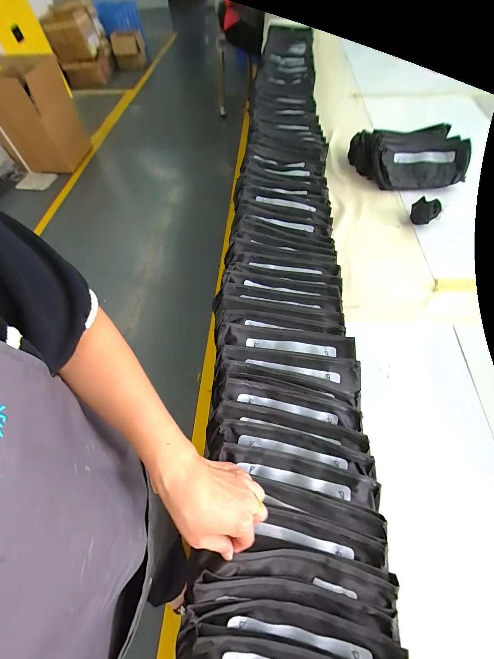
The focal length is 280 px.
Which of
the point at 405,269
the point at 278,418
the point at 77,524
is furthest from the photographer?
the point at 405,269

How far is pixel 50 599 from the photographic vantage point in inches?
6.66

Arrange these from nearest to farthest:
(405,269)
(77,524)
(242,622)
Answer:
1. (77,524)
2. (242,622)
3. (405,269)

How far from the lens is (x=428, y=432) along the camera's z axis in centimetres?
46.9

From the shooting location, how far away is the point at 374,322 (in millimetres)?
575

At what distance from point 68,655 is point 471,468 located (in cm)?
53.1

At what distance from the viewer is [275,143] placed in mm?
893

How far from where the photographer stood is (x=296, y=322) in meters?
0.543

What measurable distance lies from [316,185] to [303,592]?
0.838 m

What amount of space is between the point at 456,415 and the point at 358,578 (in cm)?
29.9

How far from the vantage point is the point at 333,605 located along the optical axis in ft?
1.084

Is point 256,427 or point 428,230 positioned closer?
point 256,427

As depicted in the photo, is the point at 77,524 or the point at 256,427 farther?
the point at 256,427

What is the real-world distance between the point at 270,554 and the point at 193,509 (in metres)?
0.139

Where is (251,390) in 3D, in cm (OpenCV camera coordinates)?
(0.7, 10.1, 46.6)

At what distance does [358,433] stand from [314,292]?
277 mm

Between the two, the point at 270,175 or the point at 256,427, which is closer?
the point at 256,427

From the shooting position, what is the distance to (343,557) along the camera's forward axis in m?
0.352

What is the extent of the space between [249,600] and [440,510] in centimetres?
31.9

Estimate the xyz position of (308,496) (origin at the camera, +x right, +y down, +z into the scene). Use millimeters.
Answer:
(83, 225, 383)

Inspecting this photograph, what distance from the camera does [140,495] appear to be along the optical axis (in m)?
0.330

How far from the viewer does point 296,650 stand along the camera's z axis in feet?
1.006

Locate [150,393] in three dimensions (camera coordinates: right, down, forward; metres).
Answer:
(-0.106, 0.070, 0.314)
